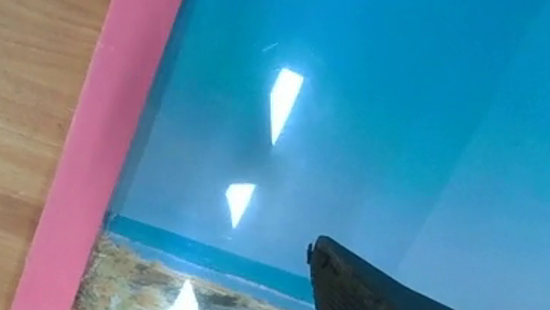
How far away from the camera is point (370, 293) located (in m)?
0.11

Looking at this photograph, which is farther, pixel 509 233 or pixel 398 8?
pixel 509 233

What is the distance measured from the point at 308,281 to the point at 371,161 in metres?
0.05

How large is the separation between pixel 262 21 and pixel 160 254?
90 mm

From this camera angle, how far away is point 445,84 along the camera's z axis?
0.23m

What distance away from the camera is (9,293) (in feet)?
0.76

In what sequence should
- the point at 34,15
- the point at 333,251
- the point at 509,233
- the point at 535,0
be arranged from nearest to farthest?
the point at 333,251
the point at 34,15
the point at 535,0
the point at 509,233

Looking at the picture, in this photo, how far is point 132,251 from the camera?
8.90 inches

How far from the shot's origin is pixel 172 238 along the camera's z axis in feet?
0.75

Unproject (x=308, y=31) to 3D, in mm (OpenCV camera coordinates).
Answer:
(10, -41, 218)

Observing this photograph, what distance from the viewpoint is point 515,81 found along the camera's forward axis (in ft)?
0.77

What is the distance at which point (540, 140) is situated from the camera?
0.24 meters

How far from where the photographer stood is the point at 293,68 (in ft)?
0.72

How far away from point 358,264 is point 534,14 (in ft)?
0.46

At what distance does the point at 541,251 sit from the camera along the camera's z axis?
10.12 inches

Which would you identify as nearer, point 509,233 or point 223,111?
point 223,111

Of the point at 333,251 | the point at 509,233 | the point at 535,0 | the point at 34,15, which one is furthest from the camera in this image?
the point at 509,233

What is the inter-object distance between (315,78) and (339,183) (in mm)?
39

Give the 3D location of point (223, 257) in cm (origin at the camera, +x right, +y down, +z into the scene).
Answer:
(-1.9, 3.8, 23.2)

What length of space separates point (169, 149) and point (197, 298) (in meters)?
0.06

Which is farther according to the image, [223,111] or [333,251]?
[223,111]

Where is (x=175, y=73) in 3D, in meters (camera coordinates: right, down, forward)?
(-0.034, -0.028, 0.214)

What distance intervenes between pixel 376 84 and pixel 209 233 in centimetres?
7.8
